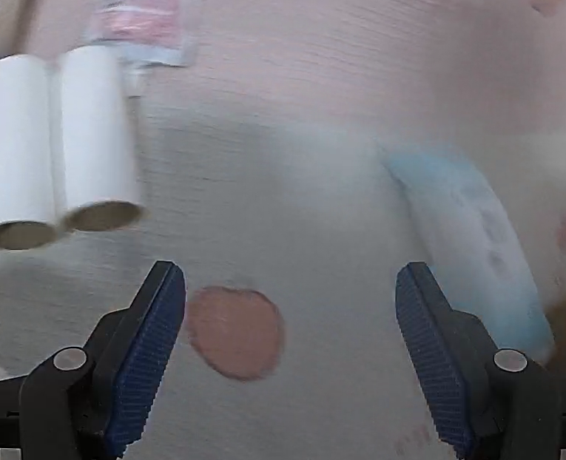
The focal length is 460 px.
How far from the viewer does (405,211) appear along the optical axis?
1.140 feet

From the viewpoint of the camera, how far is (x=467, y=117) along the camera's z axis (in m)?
0.433

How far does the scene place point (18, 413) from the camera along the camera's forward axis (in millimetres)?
69

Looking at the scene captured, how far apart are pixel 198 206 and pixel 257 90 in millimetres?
109

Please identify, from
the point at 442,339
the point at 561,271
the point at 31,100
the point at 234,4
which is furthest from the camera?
the point at 561,271

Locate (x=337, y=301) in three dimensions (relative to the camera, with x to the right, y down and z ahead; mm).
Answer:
(34, 46, 289)

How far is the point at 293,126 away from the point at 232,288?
0.453ft

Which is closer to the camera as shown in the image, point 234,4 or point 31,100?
point 31,100

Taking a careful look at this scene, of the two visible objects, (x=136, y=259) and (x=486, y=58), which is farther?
(x=486, y=58)

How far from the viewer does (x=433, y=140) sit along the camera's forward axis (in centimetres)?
40.1

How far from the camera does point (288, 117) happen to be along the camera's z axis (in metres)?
0.335

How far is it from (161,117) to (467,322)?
9.79 inches

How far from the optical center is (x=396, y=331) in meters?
0.297

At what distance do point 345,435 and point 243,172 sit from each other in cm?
18.2

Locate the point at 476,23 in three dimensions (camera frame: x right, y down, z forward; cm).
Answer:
(19.4, -20.0, 38.6)

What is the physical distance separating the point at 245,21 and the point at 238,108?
0.222 feet

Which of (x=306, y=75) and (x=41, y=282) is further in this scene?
(x=306, y=75)

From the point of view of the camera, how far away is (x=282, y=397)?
0.249 meters

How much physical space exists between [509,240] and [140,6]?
32.0 centimetres

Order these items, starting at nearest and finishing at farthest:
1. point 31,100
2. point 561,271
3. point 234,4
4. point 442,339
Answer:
1. point 442,339
2. point 31,100
3. point 234,4
4. point 561,271

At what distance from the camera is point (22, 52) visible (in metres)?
0.225

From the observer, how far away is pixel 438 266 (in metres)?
0.328

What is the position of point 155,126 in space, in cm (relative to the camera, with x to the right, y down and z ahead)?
(-8.4, -6.5, 28.3)
